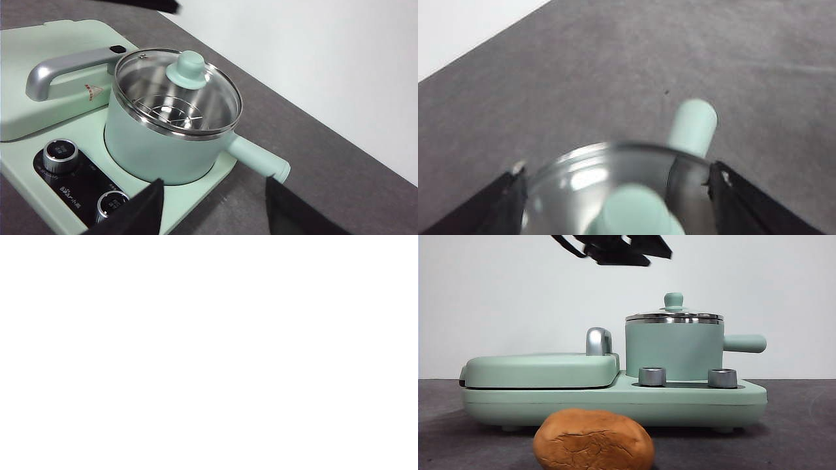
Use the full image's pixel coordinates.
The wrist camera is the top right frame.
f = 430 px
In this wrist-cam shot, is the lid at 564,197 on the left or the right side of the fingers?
left
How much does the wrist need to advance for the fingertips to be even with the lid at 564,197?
11.3 cm
